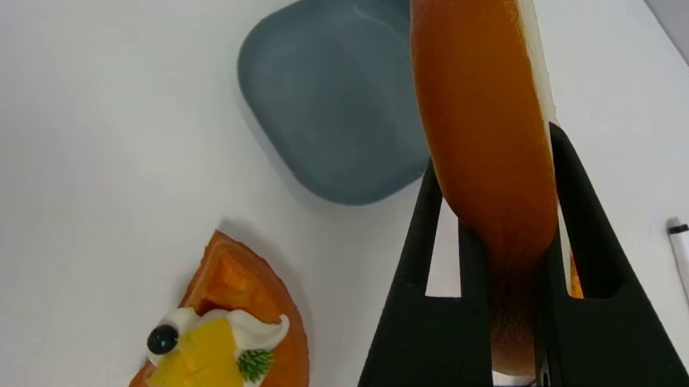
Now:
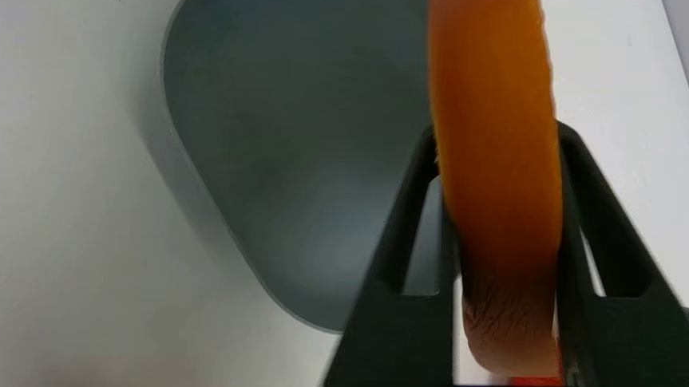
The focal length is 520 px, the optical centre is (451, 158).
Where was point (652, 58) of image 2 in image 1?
[627, 28]
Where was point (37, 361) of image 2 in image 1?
[201, 218]
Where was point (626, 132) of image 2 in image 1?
[601, 87]
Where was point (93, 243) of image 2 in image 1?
[222, 165]
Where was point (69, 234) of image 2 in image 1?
[212, 160]
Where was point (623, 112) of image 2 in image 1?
[596, 72]
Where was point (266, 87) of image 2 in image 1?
[301, 81]
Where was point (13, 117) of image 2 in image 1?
[187, 108]
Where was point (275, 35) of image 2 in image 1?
[304, 54]
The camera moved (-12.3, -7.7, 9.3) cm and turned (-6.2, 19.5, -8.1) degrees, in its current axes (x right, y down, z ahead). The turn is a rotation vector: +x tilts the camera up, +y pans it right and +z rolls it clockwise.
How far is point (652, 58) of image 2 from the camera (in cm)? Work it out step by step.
Same point in image 1: (627, 28)
Lens distortion: small
Corrected for the turn = (627, 28) rotated by (6.2, -19.5, 8.1) degrees = (466, -11)
Disparity in x = 466 - 652 = -186 px
Pixels from centre = 466 - 451 = 15 px
Depth = (focal length * move right - pixels from centre * move ahead) / disparity = (520 * (-12.3) - 15 * 9.3) / (-186) = (-6396 - 139.5) / (-186) = -6535.5 / (-186) = 35.1 cm
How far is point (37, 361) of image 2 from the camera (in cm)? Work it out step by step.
Same point in image 1: (201, 218)
Lens distortion: small
Corrected for the turn = (201, 218) rotated by (6.2, -19.5, 8.1) degrees = (-74, 109)
Disparity in y = 109 - 361 = -252 px
Pixels from centre = 109 - 158 = -49 px
Depth = (focal length * move down - pixels from centre * move ahead) / disparity = (520 * (-7.7) - (-49) * 9.3) / (-252) = (-4004 - (-455.7)) / (-252) = -3548.3 / (-252) = 14.1 cm
